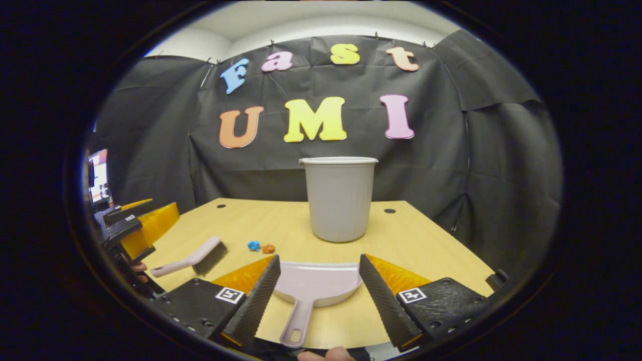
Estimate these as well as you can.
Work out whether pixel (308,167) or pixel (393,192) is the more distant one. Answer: Pixel (393,192)
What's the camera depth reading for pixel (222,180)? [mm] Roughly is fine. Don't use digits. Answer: Nine hundred sixty millimetres
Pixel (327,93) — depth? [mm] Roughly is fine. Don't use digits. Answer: Seven hundred eighty-two millimetres
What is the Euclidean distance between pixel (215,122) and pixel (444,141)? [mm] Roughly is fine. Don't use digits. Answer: One thousand five hundred eleven millimetres
